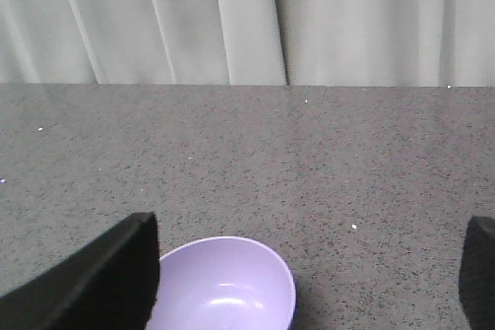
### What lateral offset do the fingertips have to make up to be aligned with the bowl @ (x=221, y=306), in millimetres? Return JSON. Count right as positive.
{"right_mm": -74}

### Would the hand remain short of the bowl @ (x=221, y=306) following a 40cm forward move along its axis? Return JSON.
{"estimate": false}

